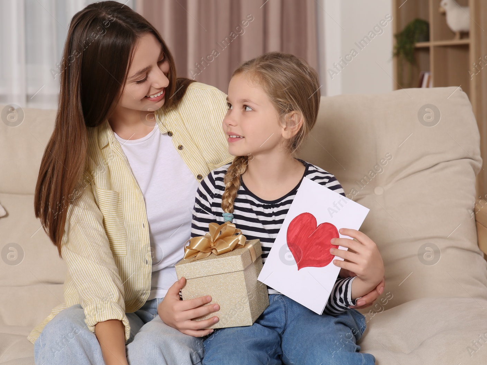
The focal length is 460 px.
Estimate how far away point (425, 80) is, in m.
2.754
